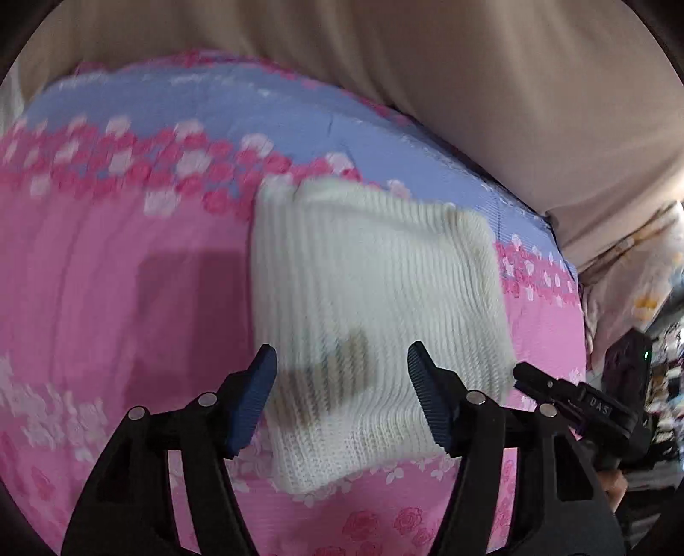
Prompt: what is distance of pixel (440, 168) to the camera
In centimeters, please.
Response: Roughly 38.7 cm

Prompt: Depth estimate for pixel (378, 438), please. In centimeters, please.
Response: Roughly 16.1 cm

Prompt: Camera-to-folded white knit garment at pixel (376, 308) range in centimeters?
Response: Roughly 17.4 cm

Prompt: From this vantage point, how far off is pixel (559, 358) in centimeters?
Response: Roughly 39.0 cm

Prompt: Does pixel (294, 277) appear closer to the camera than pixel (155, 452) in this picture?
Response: No

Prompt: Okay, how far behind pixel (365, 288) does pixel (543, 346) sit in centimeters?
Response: Roughly 19.1 cm

